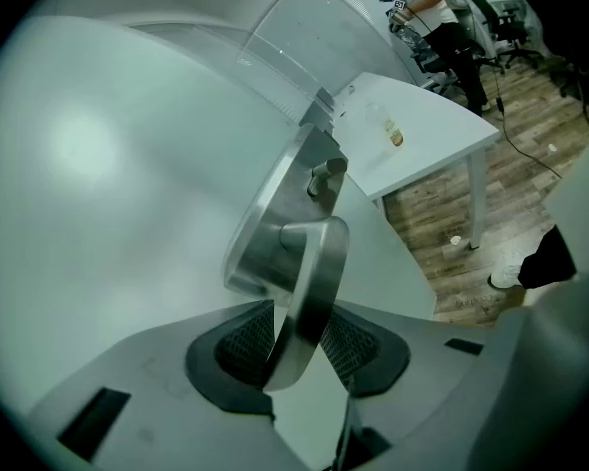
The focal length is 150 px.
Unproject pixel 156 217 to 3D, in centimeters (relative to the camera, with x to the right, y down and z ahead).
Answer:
(-27.5, -3.3, 23.8)

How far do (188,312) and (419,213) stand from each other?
1.356m

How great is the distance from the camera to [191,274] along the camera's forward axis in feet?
0.853

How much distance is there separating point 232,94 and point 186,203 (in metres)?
0.561

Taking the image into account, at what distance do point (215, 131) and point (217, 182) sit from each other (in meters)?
0.196

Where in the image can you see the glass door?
(102, 172)

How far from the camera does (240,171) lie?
0.400m

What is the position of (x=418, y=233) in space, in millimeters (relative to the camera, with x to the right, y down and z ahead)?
(862, -4, 881)

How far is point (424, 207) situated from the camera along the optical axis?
91.1cm

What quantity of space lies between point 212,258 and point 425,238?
46.43 inches

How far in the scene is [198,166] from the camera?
1.036 feet

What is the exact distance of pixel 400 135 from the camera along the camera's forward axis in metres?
0.358

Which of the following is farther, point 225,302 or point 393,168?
point 393,168

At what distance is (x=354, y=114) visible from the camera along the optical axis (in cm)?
81.2

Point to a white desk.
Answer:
(425, 147)

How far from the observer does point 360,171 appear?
50.5 cm

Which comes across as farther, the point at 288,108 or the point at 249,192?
the point at 288,108

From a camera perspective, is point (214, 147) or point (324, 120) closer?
point (214, 147)

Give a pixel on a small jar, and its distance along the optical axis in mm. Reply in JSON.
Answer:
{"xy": [396, 135], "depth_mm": 359}

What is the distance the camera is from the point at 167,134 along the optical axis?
0.884 feet
